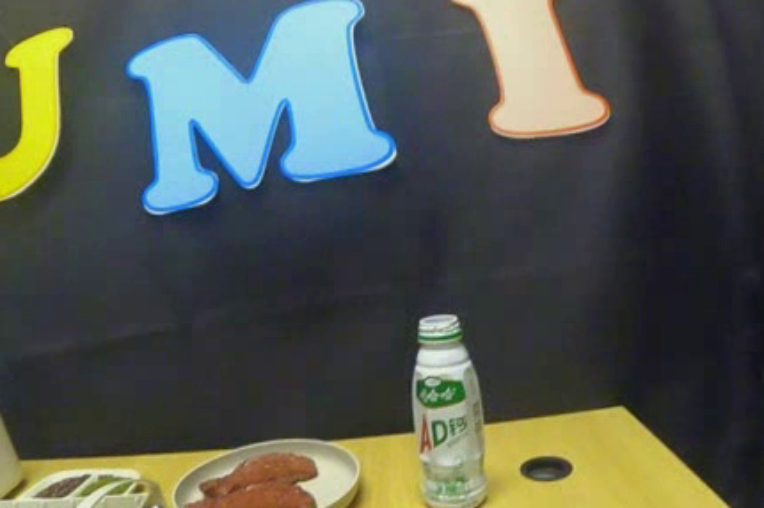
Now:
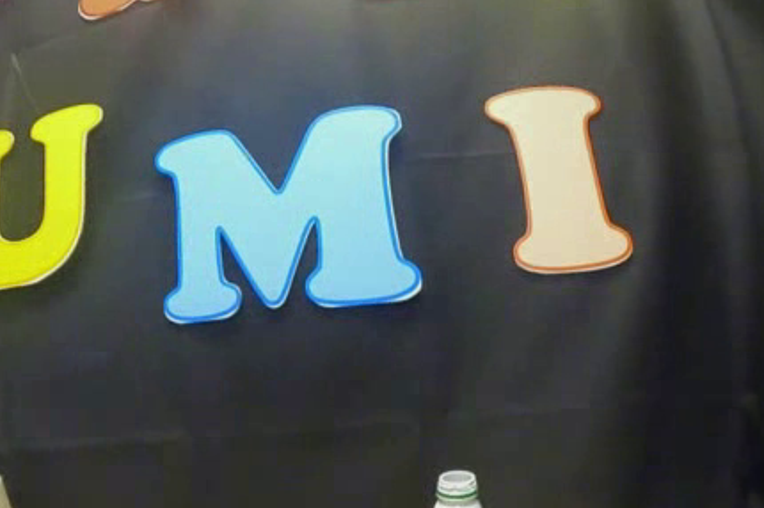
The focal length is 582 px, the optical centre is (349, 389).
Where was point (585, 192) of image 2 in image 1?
[556, 62]
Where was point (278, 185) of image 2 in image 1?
[247, 75]
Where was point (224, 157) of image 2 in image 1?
[193, 55]
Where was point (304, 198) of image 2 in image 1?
[273, 83]
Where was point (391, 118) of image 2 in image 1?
[354, 6]
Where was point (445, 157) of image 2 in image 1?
[411, 38]
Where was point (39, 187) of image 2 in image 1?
[16, 108]
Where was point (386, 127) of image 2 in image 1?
[350, 14]
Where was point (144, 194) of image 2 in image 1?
[118, 100]
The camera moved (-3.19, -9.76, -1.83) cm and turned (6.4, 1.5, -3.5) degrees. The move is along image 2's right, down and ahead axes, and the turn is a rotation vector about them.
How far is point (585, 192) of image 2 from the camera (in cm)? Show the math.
Same point in image 1: (556, 62)
Lens distortion: too large to triangulate
Estimated depth: about 68.0 cm
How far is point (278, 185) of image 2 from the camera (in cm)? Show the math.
Same point in image 1: (247, 75)
Lens distortion: too large to triangulate
Estimated depth: about 71.3 cm
